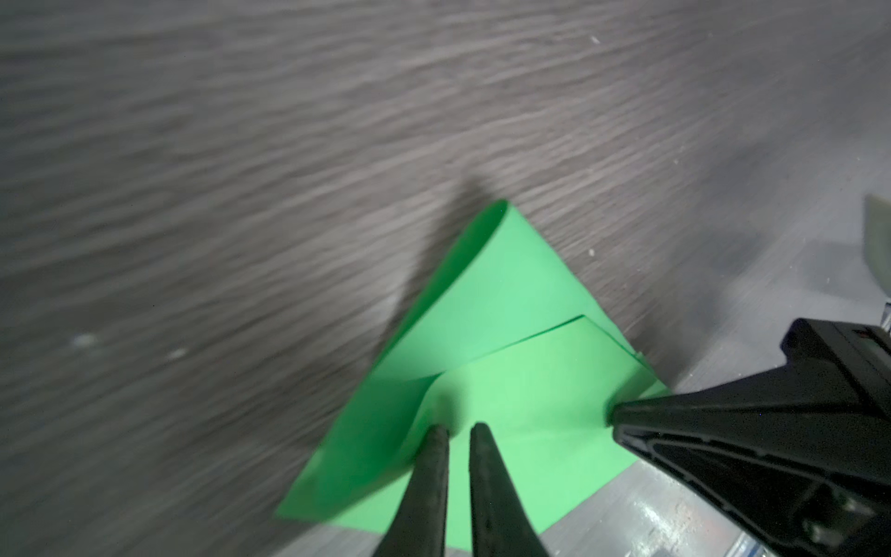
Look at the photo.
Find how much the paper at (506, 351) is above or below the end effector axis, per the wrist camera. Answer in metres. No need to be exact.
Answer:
up: 0.02 meters
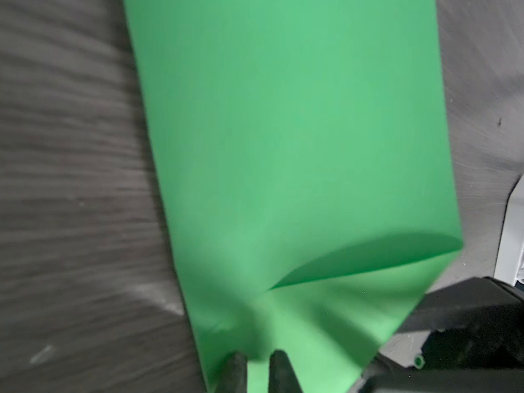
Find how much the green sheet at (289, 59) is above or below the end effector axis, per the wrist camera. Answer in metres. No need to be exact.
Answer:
up: 0.09 meters
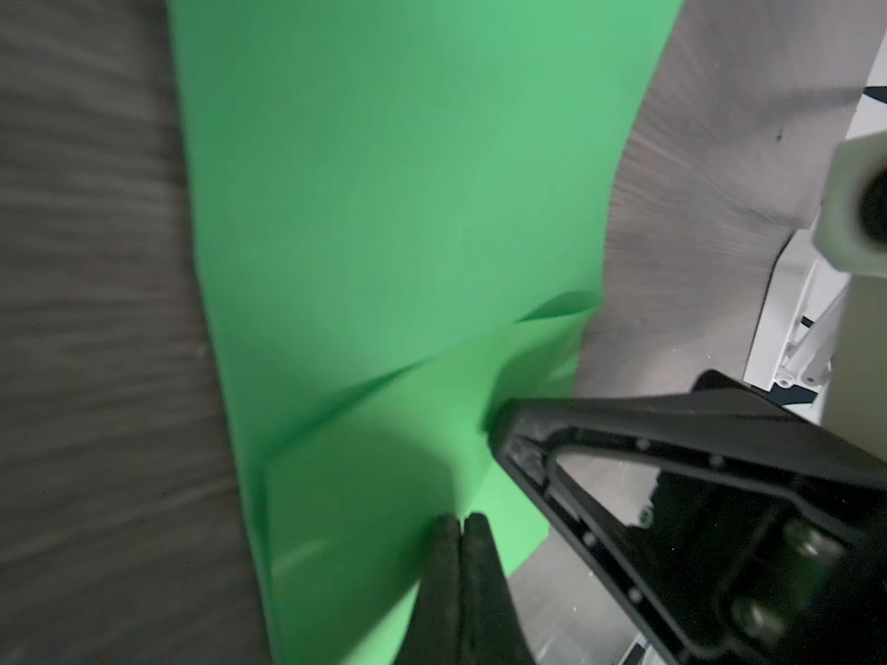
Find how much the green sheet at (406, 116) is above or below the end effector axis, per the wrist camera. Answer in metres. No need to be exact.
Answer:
up: 0.09 meters
